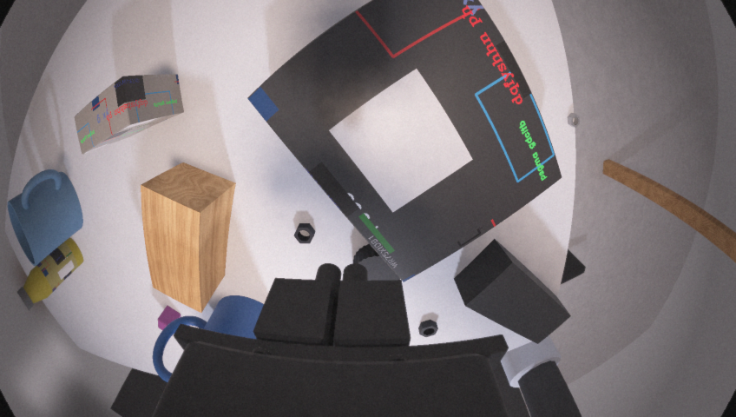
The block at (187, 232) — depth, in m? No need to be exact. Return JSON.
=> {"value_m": 0.12}
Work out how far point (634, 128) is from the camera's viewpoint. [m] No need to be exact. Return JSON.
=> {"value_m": 0.95}
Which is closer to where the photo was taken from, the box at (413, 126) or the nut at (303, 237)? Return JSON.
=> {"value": "box"}
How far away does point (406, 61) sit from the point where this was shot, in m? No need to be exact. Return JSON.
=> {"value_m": 0.10}
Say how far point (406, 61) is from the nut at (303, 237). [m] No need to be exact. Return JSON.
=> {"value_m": 0.13}
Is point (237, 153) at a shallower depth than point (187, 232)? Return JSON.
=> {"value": false}
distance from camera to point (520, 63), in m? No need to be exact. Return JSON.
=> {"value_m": 0.13}
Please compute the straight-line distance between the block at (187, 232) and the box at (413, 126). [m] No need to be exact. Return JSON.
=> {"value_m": 0.14}
